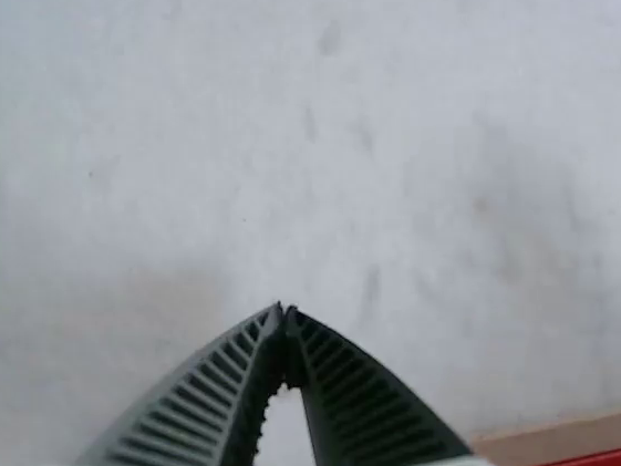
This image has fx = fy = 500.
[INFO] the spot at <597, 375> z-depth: 15.8 centimeters
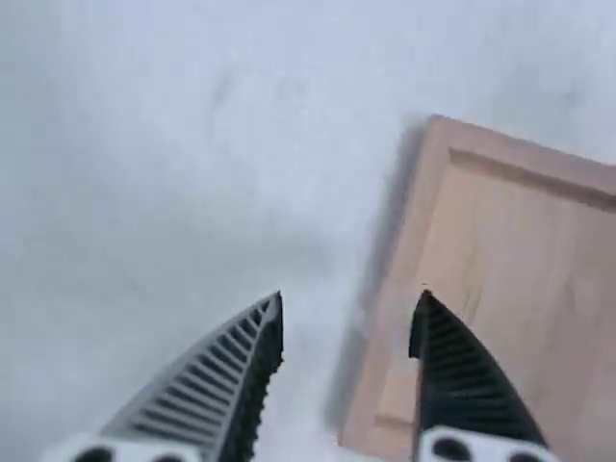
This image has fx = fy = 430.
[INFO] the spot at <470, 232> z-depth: 15.2 centimeters
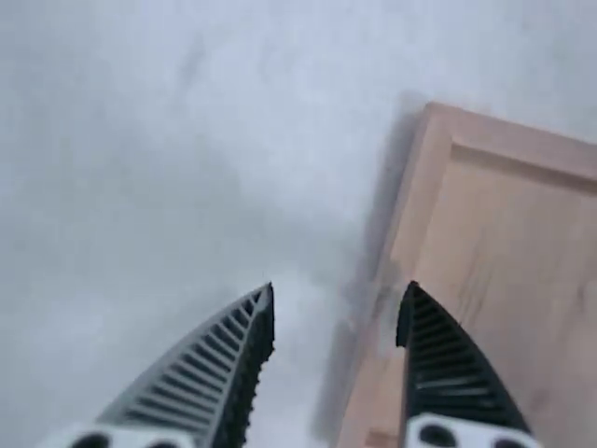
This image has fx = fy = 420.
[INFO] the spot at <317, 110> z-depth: 12.4 centimeters
